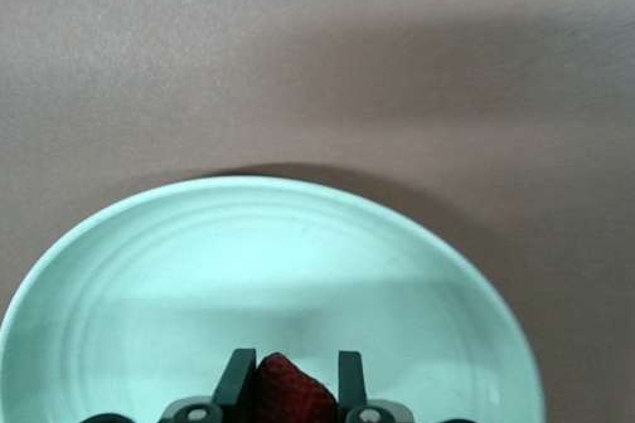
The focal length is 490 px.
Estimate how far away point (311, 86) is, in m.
0.163
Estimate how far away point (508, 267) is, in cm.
17.9
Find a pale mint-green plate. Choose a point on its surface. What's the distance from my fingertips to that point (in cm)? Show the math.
Where the fingertips would meet: pixel (295, 397), depth ≈ 16.4 cm
Pale mint-green plate: pixel (127, 320), depth ≈ 18.8 cm
Ahead = object depth − fingertip depth = 18.8 − 16.4 = 2.4 cm
Right of the fingertips ≈ -6.6 cm
Down from the fingertips ≈ -2.1 cm
Total distance = √(ahead² + right² + down²) = √(2.4² + (-6.6)² + (-2.1)²) = 7.3 cm
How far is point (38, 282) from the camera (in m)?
0.162
